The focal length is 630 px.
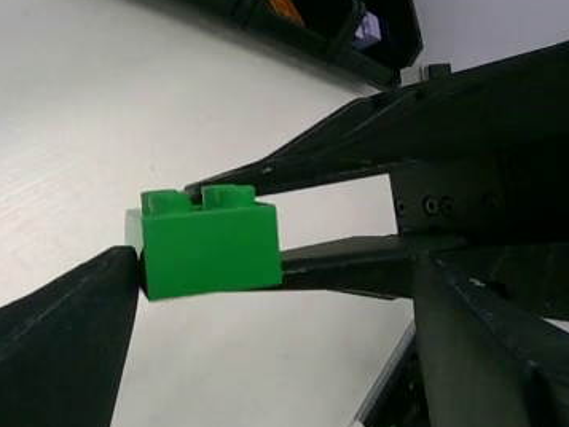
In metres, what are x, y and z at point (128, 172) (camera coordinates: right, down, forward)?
(-0.116, -0.030, 0.466)

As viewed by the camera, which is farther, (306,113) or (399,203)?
(306,113)

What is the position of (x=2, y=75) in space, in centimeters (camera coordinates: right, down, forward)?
(-18.8, -9.2, 41.4)

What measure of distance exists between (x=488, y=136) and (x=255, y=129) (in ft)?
1.450

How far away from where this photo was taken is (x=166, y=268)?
0.432 feet

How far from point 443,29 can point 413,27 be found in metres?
0.068

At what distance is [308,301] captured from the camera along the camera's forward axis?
57.1 centimetres

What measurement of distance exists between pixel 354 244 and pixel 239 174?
4.5 centimetres

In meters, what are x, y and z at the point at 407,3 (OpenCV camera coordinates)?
(0.146, -0.249, 0.727)

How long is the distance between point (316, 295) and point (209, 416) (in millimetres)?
164

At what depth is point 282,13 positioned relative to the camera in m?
0.631

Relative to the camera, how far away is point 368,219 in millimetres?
676

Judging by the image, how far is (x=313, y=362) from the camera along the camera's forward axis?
554mm

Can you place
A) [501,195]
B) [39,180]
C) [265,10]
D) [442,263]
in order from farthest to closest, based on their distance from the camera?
[265,10] → [39,180] → [501,195] → [442,263]

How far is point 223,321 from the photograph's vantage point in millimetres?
495

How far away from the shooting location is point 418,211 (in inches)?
8.25

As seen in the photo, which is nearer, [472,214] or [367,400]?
[472,214]

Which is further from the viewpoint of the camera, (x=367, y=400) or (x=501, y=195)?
(x=367, y=400)

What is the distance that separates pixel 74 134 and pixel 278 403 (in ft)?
0.868

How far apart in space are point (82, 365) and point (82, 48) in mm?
401

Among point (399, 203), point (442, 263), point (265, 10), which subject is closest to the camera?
point (442, 263)

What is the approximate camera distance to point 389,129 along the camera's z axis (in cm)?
16.1

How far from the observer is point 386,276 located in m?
0.165
